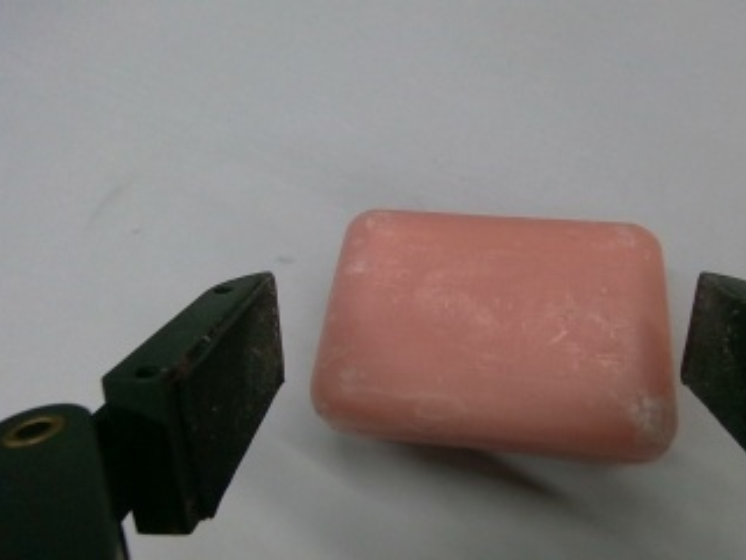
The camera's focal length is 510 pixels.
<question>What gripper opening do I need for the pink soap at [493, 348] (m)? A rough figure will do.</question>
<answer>0.07 m</answer>
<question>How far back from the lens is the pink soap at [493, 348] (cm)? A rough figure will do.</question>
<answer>11 cm</answer>
